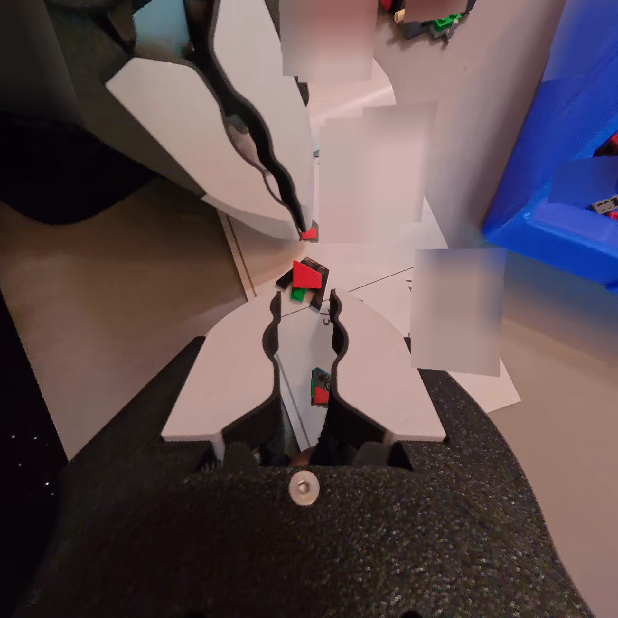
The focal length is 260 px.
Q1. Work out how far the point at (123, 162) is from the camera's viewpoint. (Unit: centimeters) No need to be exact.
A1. 16 cm from the camera.

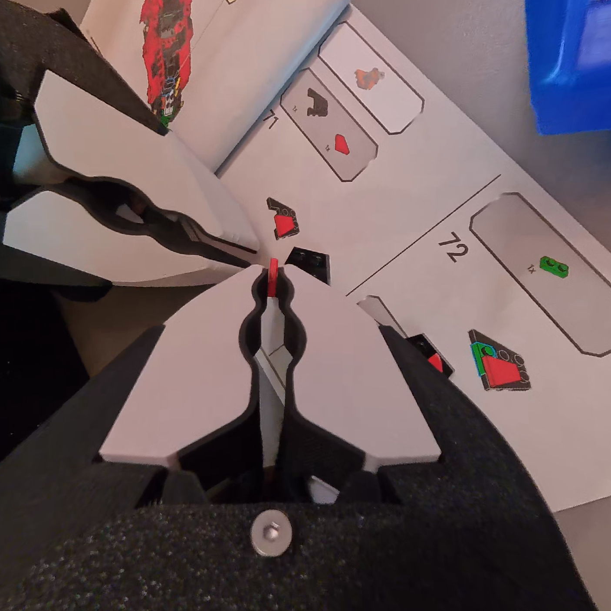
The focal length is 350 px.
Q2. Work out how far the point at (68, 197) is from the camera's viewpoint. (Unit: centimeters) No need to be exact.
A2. 12 cm from the camera.

